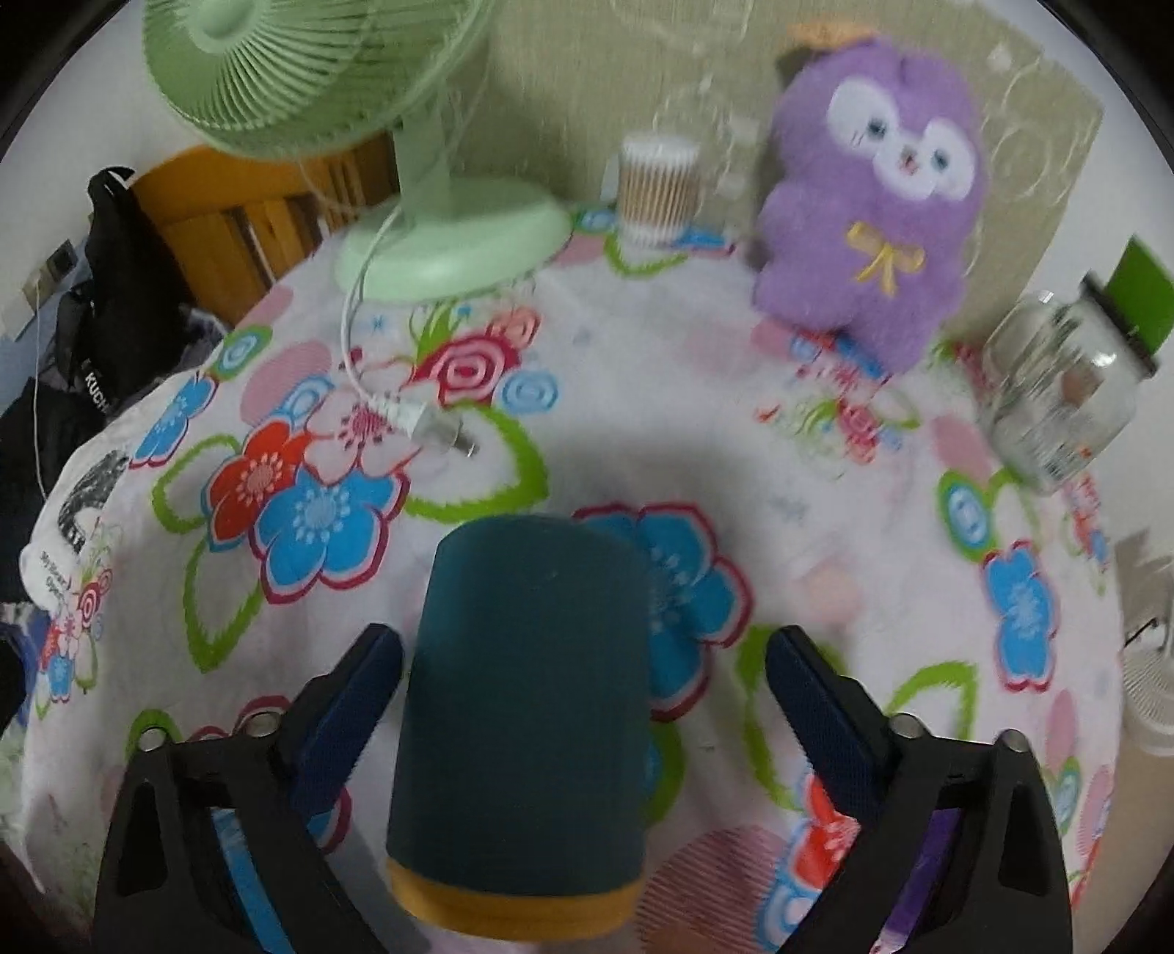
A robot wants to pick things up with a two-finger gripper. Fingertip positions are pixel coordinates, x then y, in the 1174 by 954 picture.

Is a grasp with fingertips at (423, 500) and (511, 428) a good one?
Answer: No

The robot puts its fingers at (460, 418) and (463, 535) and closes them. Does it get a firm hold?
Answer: No

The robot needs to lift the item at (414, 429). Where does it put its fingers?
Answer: [[365, 437], [417, 396]]

